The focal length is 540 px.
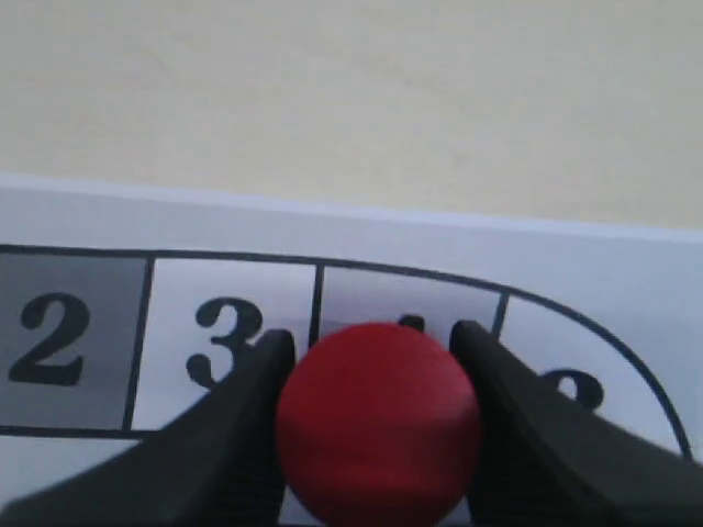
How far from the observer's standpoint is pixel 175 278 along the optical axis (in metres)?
0.147

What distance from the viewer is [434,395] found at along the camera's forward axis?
0.287 feet

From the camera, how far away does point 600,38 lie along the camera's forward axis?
161 millimetres

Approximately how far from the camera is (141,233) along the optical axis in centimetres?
14.9

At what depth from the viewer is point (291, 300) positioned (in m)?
0.145

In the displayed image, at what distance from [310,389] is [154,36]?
0.122 meters

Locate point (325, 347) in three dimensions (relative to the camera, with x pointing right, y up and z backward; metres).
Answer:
(-0.004, -0.018, -0.092)

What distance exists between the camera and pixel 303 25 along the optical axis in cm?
16.2

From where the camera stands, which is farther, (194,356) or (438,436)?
(194,356)

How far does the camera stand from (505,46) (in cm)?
16.1

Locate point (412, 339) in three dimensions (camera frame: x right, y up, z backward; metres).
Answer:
(0.011, -0.017, -0.092)

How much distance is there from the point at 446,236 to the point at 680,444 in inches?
3.11

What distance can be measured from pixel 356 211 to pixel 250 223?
0.096 feet

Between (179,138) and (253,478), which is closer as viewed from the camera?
(253,478)

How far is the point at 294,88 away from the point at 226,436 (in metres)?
0.111

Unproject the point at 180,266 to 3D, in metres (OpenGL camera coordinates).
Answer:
(-0.046, -0.007, -0.147)

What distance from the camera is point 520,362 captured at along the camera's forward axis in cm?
9.6

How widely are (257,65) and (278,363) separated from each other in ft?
0.317

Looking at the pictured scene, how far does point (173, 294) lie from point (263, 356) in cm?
5.6

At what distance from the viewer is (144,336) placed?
143 millimetres

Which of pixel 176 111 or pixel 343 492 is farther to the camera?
pixel 176 111
